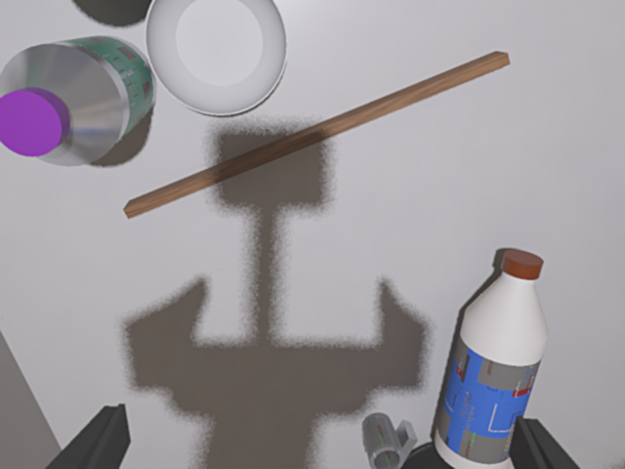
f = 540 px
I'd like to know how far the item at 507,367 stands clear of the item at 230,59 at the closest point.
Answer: 22 centimetres.
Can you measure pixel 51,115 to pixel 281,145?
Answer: 18 centimetres.
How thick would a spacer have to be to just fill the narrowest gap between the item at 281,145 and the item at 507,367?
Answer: 14 centimetres.
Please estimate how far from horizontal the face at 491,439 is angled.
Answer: 7 degrees.
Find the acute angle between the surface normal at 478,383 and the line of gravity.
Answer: 45 degrees.
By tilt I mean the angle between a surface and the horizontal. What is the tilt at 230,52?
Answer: 0 degrees.
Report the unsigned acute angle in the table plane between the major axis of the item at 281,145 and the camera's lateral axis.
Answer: 21 degrees.
